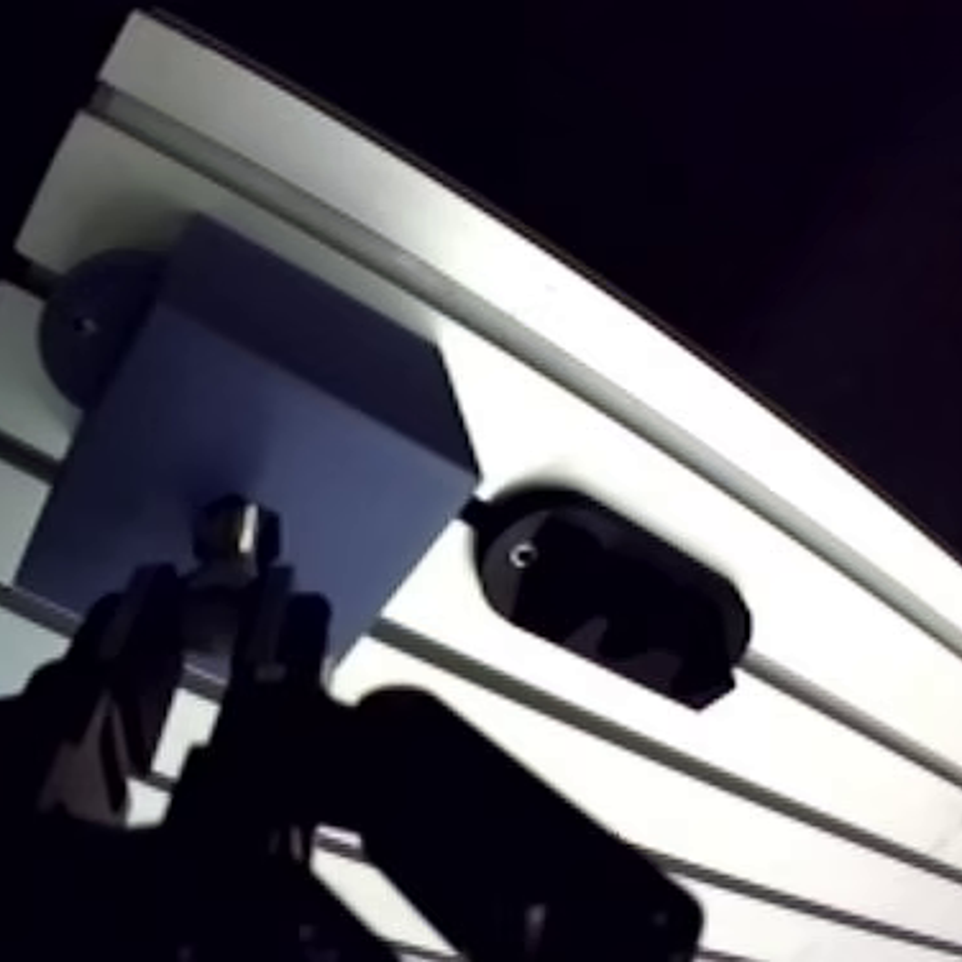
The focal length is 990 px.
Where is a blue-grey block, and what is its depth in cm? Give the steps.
Position in the image: (280, 400)
Edges: (104, 397), (415, 563)
Size in the image = √((415 − 104)² + (563 − 397)²) = 353 px
Physical size ≈ 7.3 cm
Depth = focal length × physical size / size in the image = 990 × 7.3 / 353 = 20.5 cm
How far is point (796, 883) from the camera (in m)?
0.410
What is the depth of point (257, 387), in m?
0.186
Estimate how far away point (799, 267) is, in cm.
122.2
